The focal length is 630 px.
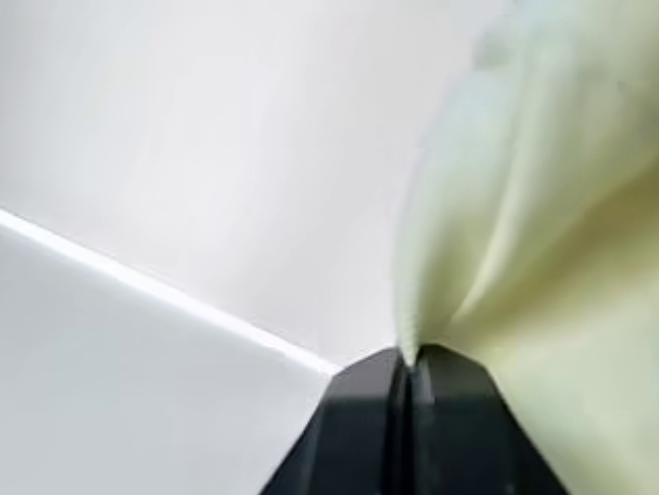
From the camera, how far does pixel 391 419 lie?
0.075 m

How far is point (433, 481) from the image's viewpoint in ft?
0.210

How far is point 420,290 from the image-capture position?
91 mm

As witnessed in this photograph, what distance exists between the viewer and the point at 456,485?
0.209 feet

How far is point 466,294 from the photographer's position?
0.093 metres

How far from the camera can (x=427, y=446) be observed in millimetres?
69

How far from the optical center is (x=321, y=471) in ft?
0.221
